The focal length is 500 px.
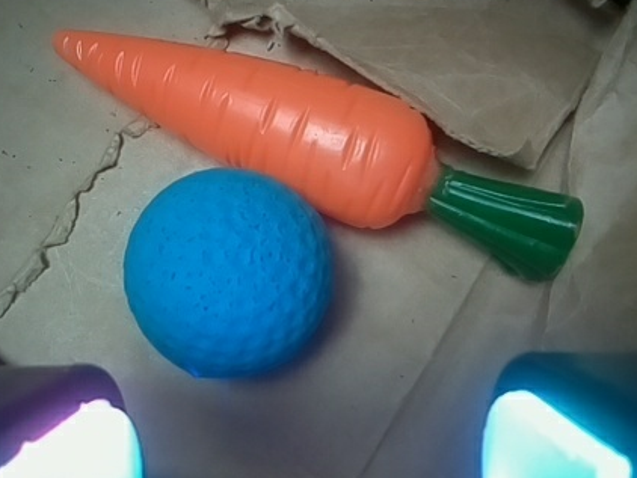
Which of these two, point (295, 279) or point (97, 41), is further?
point (97, 41)

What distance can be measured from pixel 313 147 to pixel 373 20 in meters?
0.044

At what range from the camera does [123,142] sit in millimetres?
120

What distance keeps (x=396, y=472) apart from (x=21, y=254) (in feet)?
0.326

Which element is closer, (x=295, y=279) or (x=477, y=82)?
(x=295, y=279)

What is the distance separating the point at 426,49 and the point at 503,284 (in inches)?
2.22

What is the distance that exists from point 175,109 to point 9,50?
58 mm

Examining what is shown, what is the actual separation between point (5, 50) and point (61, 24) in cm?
1.6

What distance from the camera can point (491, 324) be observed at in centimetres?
11.2

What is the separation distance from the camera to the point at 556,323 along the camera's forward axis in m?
0.107

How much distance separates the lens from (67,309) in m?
0.113

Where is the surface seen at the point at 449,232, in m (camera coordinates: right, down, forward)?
(0.030, -0.001, 0.116)

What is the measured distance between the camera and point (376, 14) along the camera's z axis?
0.405ft

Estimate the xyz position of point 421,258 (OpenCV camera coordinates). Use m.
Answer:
(0.024, 0.005, 0.115)

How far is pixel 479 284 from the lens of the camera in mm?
115

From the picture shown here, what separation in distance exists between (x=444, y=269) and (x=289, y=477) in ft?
0.187

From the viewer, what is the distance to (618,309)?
3.82 inches

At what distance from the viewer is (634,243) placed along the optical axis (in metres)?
0.098

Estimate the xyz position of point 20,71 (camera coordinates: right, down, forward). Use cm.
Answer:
(-7.7, -4.4, 12.2)

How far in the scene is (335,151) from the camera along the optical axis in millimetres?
99

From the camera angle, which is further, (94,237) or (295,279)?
(94,237)
